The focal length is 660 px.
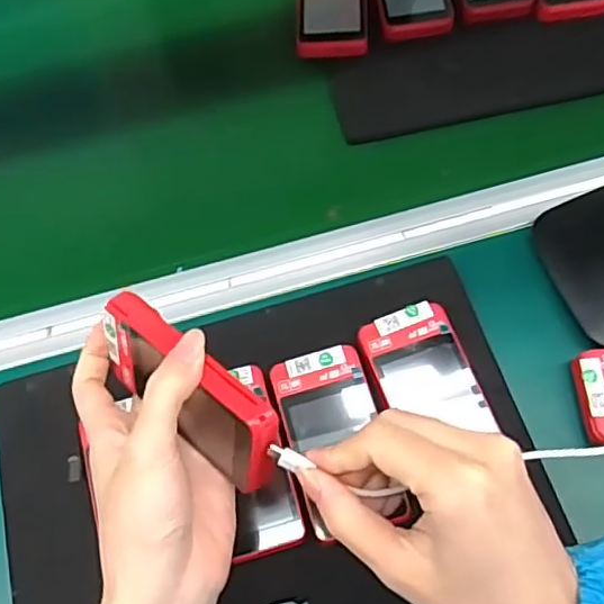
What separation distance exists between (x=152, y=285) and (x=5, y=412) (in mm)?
139

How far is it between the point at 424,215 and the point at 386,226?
0.104ft

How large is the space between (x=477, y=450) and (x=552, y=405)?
0.19m

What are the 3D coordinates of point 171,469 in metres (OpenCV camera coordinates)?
(-0.061, 0.078, 0.301)

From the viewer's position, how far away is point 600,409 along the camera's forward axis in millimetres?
433

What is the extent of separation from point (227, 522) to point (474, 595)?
4.94 inches

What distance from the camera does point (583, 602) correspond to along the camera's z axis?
28.9 cm

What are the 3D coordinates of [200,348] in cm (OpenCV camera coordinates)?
(-5.0, 2.3, 32.2)

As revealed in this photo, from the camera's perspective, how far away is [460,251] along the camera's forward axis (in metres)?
0.49

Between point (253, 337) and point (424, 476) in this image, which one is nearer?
point (424, 476)

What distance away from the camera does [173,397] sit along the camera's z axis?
0.31 m

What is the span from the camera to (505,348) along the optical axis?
18.39 inches

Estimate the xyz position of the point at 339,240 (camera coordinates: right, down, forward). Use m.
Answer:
(0.029, -0.049, 0.530)

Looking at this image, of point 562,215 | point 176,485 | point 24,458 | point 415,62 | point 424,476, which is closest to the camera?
point 424,476

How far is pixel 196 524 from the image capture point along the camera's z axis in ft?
1.05

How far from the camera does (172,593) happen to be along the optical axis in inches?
11.63

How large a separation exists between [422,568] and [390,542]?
0.055ft

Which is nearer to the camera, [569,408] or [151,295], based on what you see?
[569,408]

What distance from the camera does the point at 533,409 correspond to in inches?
17.64

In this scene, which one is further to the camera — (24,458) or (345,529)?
(24,458)

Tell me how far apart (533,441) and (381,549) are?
0.19m

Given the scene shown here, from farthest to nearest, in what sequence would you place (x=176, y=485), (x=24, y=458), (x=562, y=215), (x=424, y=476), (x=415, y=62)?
(x=415, y=62)
(x=562, y=215)
(x=24, y=458)
(x=176, y=485)
(x=424, y=476)

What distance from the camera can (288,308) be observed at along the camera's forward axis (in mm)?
486
